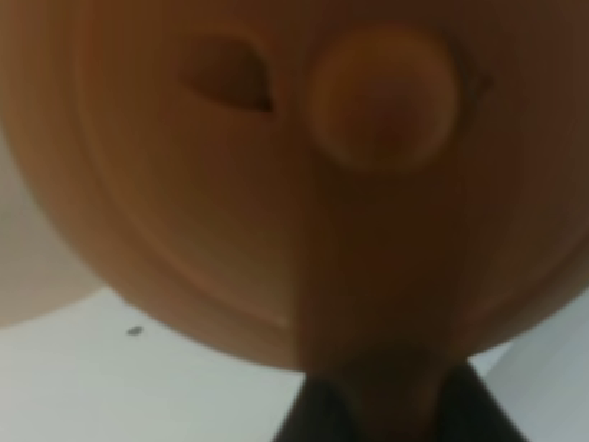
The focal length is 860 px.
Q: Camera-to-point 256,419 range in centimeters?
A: About 37.1 cm.
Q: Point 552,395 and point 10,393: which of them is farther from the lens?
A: I'd go with point 552,395.
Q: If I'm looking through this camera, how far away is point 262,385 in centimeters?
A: That's 35.1 cm.
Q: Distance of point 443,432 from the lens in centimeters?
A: The camera is 9.8 cm from point 443,432.
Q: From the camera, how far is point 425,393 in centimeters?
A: About 10.7 cm.
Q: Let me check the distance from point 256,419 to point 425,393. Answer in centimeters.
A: Around 27.3 cm, point to point.
